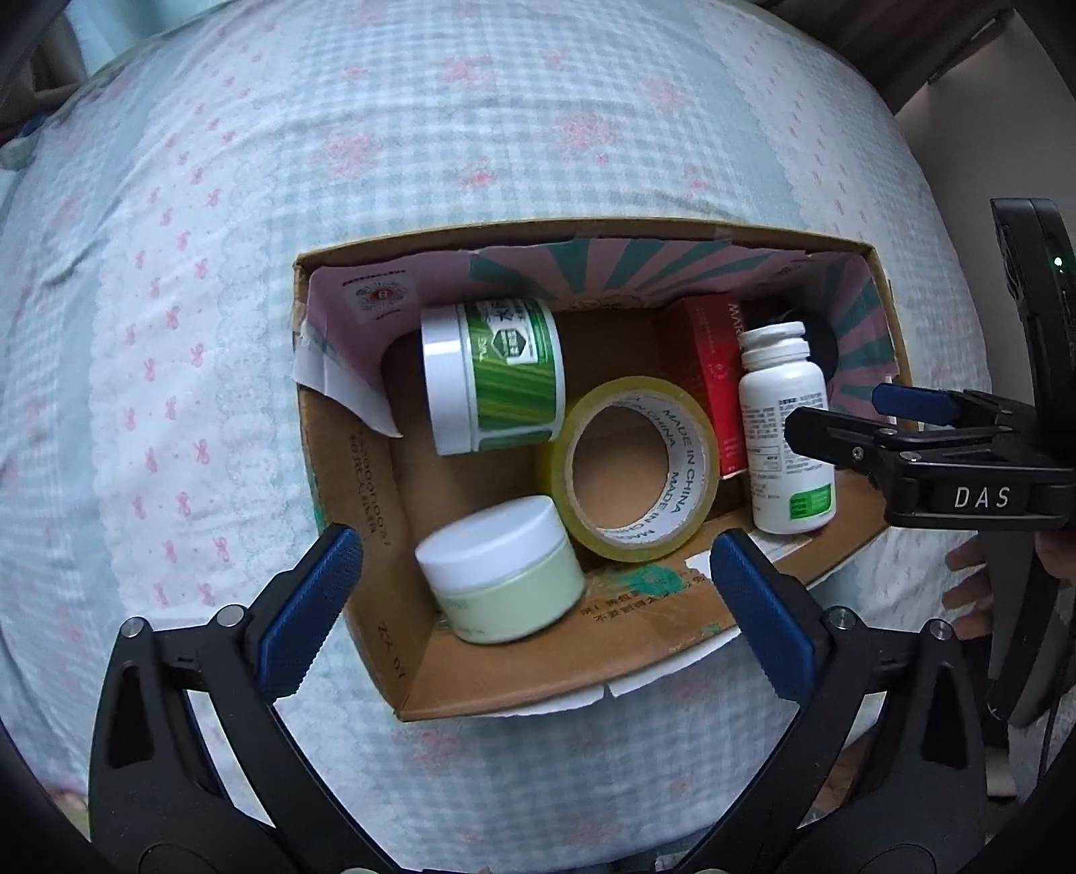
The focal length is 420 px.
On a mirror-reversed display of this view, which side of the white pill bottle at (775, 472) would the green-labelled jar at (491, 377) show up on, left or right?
right
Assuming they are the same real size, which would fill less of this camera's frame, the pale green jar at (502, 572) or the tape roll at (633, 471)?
the tape roll
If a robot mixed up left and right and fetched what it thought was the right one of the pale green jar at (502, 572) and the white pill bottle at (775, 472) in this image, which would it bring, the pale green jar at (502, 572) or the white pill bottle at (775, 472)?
the pale green jar
